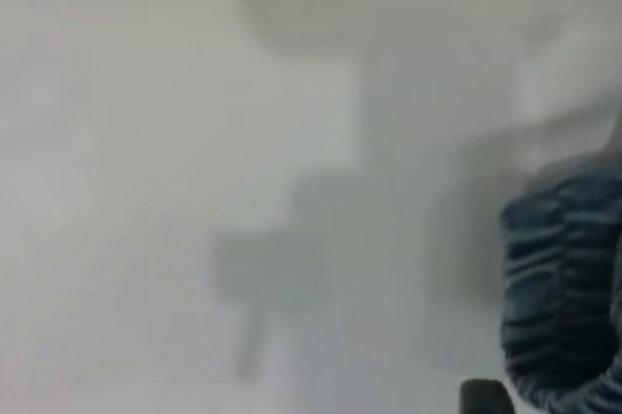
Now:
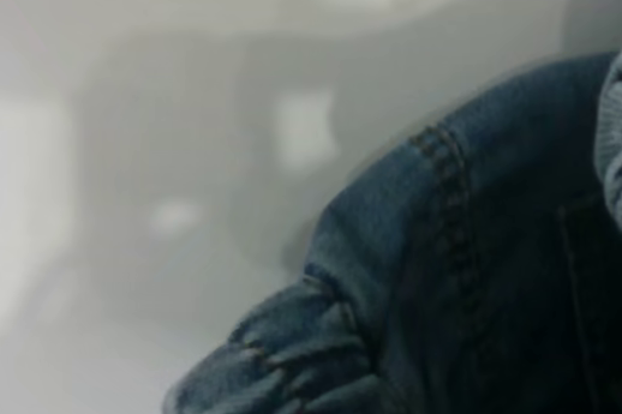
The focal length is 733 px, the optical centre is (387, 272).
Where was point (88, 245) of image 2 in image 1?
[511, 45]
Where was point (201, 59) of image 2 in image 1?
out of view
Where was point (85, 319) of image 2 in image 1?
[495, 103]
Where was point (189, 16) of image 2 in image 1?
out of view
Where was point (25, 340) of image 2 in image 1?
[453, 109]
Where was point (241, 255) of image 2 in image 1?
[619, 76]
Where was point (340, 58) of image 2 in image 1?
out of view
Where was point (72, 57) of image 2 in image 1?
out of view
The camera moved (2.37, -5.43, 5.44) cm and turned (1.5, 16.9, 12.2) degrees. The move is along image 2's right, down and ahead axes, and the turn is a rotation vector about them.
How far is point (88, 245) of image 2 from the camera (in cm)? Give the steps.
Same point in image 1: (511, 45)
Lens distortion: small
Corrected for the turn = (511, 45) rotated by (-1.5, -16.9, -12.2) degrees = (246, 67)
Parallax in y = 67 - 245 = -178 px
Pixels from centre = 67 - 272 = -205 px
Depth = (focal length * move down - pixels from centre * move ahead) / parallax = (733 * (-5.43) - (-205) * 5.44) / (-178) = (-3980.19 - (-1115.2)) / (-178) = -2864.99 / (-178) = 16.1 cm
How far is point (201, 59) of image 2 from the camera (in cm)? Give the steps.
Same point in image 1: out of view, so can't triangulate
Estimated depth: about 16.6 cm
